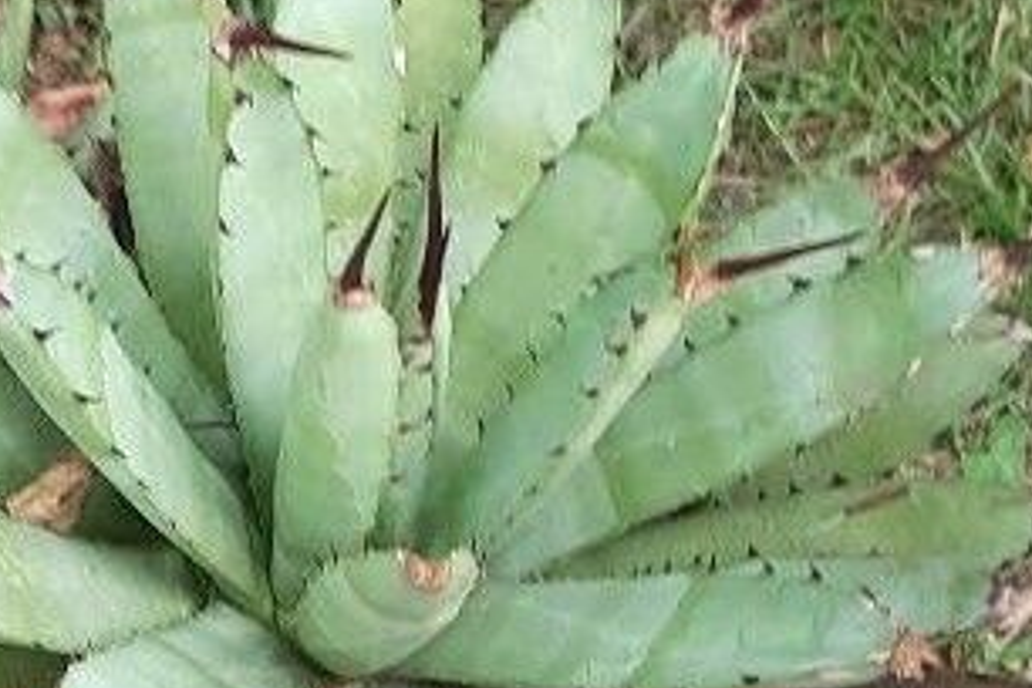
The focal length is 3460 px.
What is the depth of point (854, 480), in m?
1.273
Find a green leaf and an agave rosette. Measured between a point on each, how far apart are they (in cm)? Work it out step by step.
Green leaf: at (757, 396), depth ≈ 118.7 cm
Agave rosette: at (295, 531), depth ≈ 116.7 cm
Offset in the image plane ≈ 16.5 cm
Depth offset = 118.7 - 116.7 = 2.0 cm
Total distance = √(offset in the image plane² + depth offset²) = √(16.5² + 2.0²) = 16.6 cm
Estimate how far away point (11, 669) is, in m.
1.218
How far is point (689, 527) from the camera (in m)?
1.245
